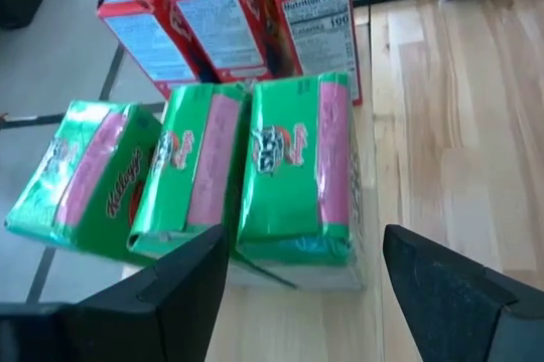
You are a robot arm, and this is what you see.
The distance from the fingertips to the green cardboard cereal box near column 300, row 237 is 0.8 cm.
